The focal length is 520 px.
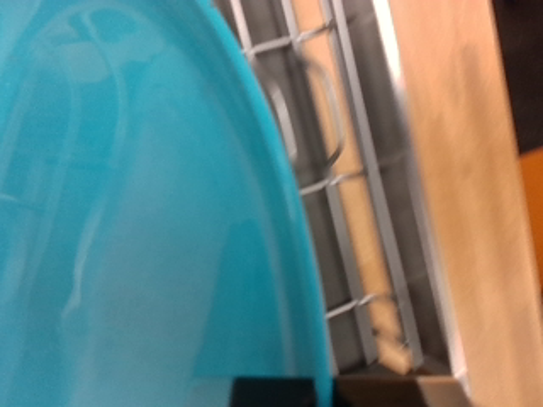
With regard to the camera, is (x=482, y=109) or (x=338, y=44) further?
(x=482, y=109)

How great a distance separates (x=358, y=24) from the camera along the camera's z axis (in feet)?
0.95

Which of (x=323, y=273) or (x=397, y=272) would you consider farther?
(x=323, y=273)

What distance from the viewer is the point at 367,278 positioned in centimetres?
38.4

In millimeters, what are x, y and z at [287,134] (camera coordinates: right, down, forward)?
(5, -42, 320)

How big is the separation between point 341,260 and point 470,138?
0.17 meters

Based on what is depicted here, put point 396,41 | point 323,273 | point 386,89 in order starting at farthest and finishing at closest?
point 396,41 > point 323,273 > point 386,89

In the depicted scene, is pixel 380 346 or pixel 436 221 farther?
pixel 436 221

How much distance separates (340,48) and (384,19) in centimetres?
4.1

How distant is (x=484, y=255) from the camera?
0.45m

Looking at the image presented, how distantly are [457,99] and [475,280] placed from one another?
0.505 feet

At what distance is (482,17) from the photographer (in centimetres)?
41.8

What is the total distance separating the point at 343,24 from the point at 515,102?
121.2 centimetres

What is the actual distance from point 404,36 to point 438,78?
44 millimetres

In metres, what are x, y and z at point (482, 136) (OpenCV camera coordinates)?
(0.167, -0.055, 0.431)

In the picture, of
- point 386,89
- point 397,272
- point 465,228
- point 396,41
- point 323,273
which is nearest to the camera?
point 386,89

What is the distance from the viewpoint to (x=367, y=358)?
0.36 metres

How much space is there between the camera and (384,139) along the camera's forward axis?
0.960ft

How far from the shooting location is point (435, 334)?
1.005 feet

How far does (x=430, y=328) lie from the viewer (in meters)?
0.31

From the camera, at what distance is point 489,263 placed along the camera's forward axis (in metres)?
0.45

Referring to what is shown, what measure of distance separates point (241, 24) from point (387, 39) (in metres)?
0.10

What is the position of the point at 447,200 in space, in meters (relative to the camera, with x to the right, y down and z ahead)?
(0.137, -0.002, 0.427)
